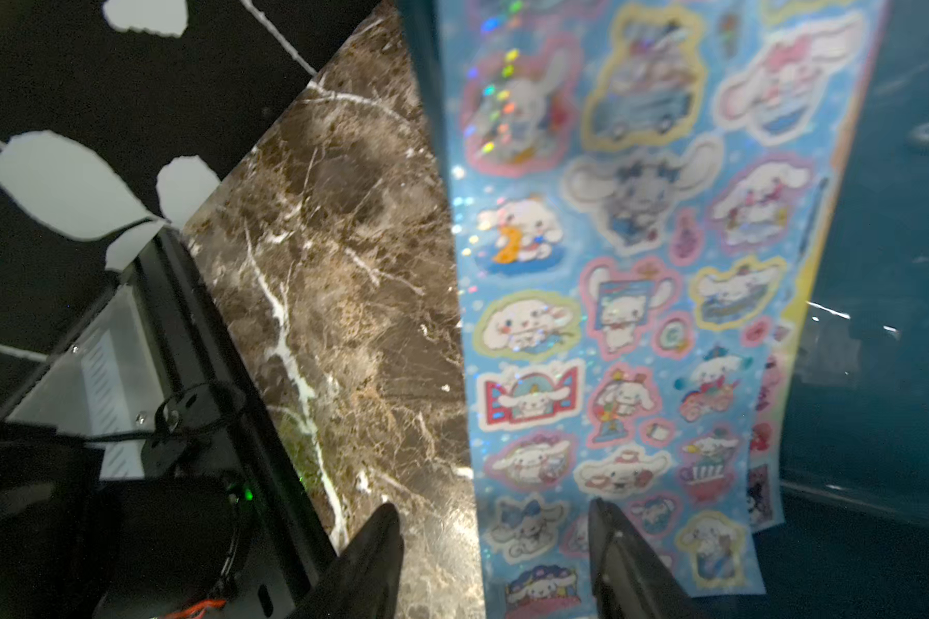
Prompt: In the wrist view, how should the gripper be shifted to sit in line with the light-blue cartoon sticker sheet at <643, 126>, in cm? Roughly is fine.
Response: 3 to the right, 9 up

